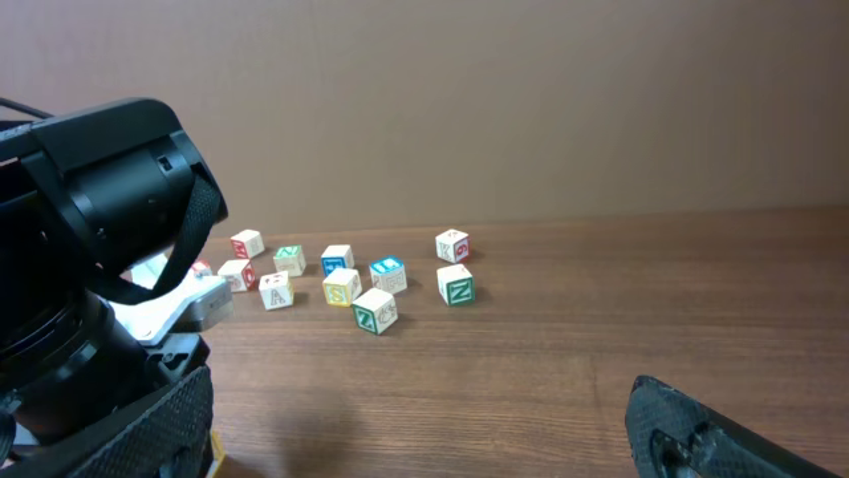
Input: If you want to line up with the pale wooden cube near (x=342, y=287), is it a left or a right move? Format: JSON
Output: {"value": "left"}
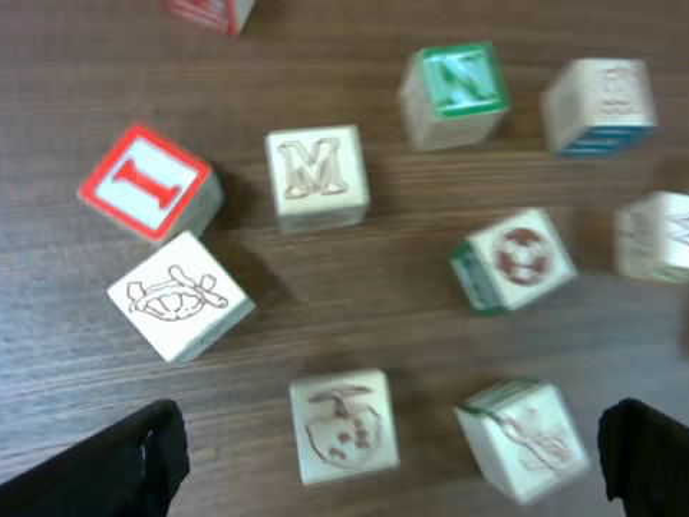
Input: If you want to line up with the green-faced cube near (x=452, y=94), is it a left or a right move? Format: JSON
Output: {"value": "right"}
